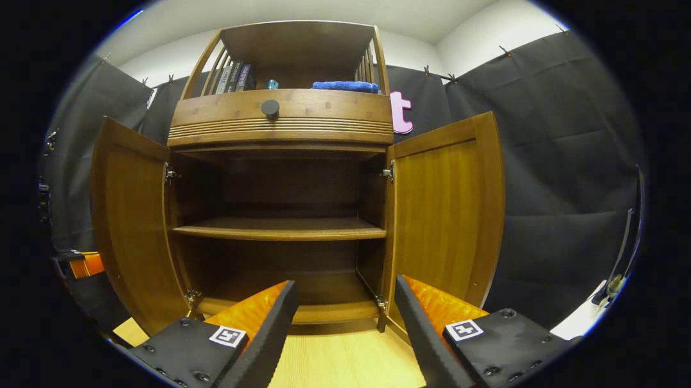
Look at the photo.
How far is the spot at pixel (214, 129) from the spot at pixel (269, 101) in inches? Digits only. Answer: 6.0
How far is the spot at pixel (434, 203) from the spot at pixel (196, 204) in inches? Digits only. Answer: 26.4
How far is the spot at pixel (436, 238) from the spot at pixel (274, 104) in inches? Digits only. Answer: 17.4
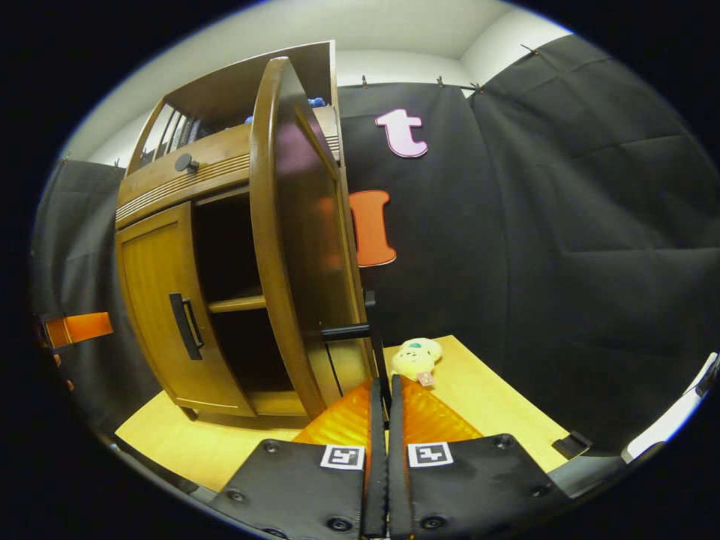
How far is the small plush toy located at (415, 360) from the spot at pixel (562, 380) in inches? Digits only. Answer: 25.1
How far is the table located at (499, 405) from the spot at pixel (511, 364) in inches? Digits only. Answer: 23.7
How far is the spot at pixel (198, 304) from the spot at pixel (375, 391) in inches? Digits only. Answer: 16.4
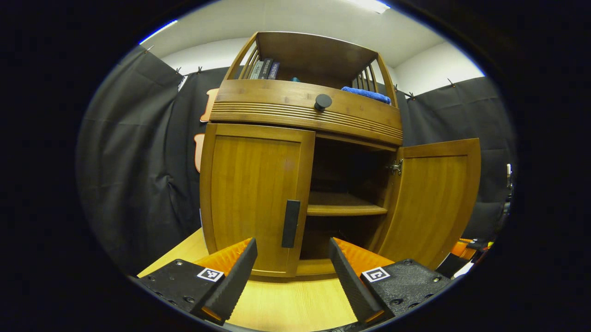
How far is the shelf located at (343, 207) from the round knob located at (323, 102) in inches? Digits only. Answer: 13.4
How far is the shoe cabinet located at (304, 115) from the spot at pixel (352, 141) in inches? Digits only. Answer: 5.7
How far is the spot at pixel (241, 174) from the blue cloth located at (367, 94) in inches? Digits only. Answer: 18.0
